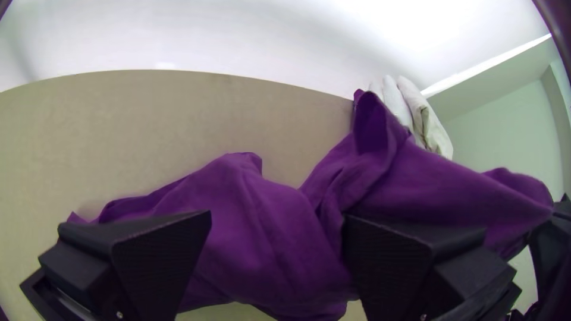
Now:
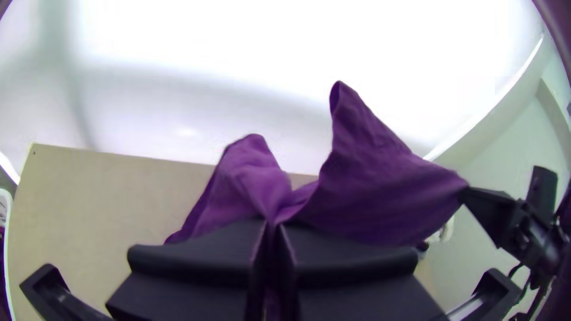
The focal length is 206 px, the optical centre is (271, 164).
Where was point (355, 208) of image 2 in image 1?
moved
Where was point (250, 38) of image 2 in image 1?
out of view
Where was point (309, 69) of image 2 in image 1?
out of view
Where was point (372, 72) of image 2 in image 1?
out of view
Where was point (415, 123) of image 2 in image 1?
[412, 41]
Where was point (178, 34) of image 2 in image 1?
out of view
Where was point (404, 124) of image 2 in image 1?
[400, 38]
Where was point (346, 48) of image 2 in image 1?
out of view
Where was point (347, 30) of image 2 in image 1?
out of view
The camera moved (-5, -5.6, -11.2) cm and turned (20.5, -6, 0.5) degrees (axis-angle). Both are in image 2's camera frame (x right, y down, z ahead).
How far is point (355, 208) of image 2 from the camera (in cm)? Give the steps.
In image 1: it moved, so can't triangulate
Estimated depth ≈ 8.6 cm
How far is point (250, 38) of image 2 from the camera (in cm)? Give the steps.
In image 1: out of view, so can't triangulate
Estimated depth ≈ 28.2 cm
